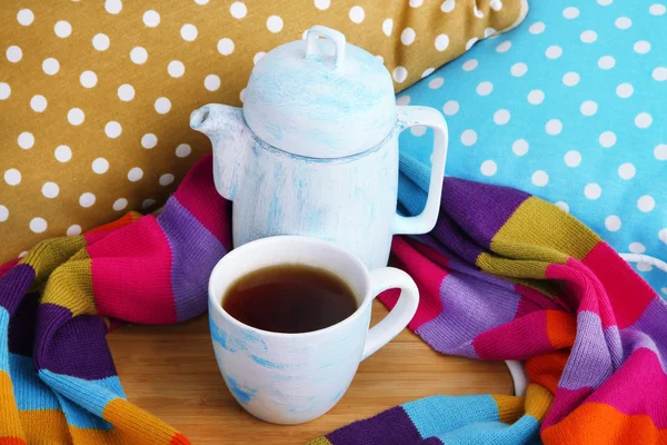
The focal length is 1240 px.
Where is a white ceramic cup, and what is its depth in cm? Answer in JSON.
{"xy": [300, 356], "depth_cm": 67.3}
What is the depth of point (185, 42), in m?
0.80
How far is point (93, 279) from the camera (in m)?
0.75
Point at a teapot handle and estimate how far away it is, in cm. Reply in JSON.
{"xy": [436, 168], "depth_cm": 77.5}
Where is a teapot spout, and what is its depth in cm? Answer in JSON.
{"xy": [225, 144], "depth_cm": 73.1}
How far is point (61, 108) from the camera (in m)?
0.78
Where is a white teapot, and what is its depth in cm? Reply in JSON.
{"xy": [319, 148], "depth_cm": 70.6}
